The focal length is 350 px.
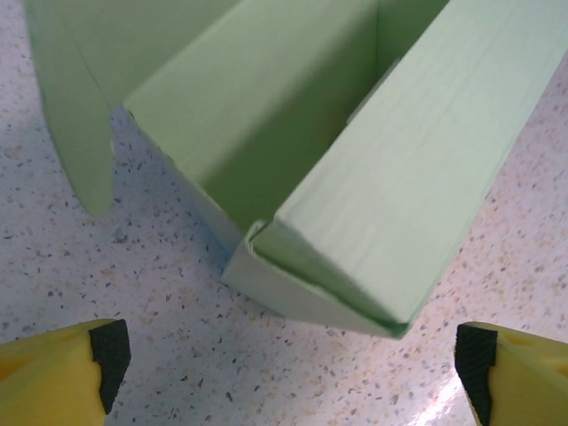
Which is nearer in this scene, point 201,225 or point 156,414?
point 156,414

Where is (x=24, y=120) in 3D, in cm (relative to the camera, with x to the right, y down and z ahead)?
(-14.6, -5.2, 19.2)

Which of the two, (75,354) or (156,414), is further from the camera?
(156,414)

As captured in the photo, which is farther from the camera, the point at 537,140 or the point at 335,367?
the point at 537,140

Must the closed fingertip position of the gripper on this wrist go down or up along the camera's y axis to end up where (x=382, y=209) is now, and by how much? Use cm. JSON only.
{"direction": "up", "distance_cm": 3.5}

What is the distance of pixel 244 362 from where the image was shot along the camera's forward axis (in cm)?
16.1

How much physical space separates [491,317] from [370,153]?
0.148 meters

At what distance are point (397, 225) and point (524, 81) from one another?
6.5 centimetres

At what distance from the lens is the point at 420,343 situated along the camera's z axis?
17.1 centimetres

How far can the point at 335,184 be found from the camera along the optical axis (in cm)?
7.7

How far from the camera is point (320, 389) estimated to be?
160mm

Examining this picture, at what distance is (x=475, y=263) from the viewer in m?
0.188

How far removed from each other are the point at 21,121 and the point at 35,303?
0.104 metres

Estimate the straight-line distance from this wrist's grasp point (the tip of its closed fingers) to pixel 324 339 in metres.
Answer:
0.082

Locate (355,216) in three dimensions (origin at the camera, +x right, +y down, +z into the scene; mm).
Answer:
(16, 1, 77)

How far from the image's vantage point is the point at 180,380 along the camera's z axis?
156 millimetres

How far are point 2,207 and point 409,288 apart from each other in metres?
0.199

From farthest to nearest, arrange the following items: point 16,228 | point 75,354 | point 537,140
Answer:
point 537,140
point 16,228
point 75,354

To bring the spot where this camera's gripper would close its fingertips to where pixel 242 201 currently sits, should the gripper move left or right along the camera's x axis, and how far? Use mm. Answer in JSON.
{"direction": "left", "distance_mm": 22}

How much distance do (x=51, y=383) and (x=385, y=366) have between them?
143 mm

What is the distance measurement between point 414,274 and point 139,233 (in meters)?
0.144

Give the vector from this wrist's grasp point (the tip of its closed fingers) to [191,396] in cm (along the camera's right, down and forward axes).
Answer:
(-4.3, 4.8, 6.1)

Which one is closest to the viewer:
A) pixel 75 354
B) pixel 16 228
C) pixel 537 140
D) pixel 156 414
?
pixel 75 354

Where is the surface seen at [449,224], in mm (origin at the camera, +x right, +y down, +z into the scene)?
(40, 3, 83)

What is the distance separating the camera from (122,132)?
7.67 inches

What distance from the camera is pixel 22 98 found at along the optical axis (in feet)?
0.645

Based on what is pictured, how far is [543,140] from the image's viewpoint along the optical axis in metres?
0.220
